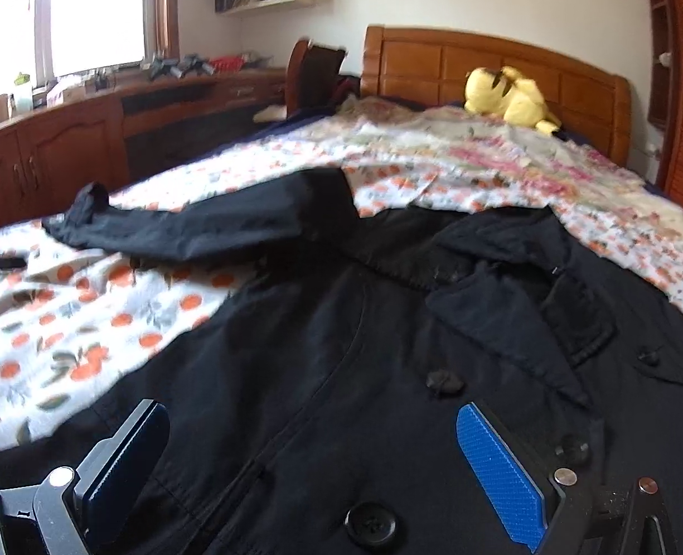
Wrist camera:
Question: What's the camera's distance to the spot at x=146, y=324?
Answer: 21.5 cm

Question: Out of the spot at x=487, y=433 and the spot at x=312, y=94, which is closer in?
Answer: the spot at x=487, y=433

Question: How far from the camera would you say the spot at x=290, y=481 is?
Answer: 13.4 cm

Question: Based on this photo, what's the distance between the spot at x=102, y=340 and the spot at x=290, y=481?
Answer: 15.9 cm

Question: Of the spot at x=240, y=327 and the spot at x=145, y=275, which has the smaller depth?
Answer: the spot at x=240, y=327

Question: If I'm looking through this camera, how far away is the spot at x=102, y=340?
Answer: 19.6 cm

